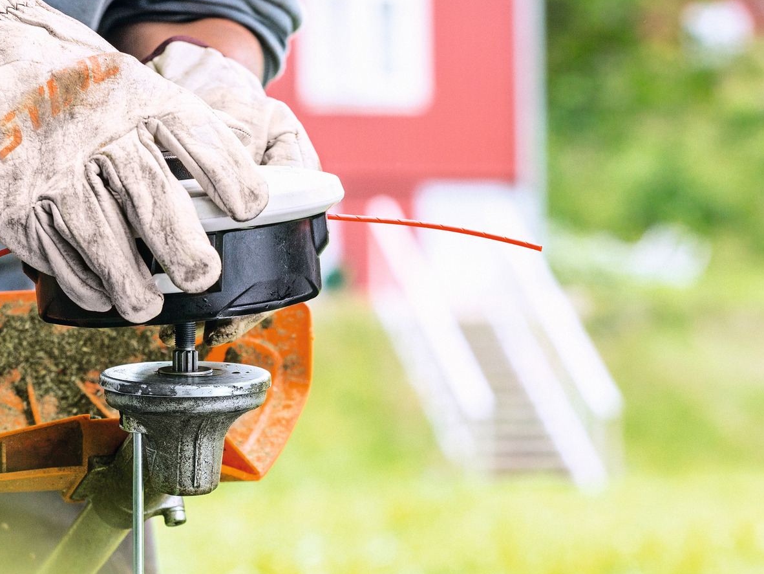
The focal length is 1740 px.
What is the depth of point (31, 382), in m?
0.88
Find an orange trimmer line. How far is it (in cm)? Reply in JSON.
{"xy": [5, 250], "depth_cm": 70.1}
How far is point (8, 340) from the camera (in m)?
0.87
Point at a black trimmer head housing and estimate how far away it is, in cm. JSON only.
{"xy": [244, 252], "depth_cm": 66.7}
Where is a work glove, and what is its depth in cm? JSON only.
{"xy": [242, 116], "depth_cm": 79.3}
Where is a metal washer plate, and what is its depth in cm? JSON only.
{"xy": [186, 386], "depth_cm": 67.6}
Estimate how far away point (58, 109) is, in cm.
67.9
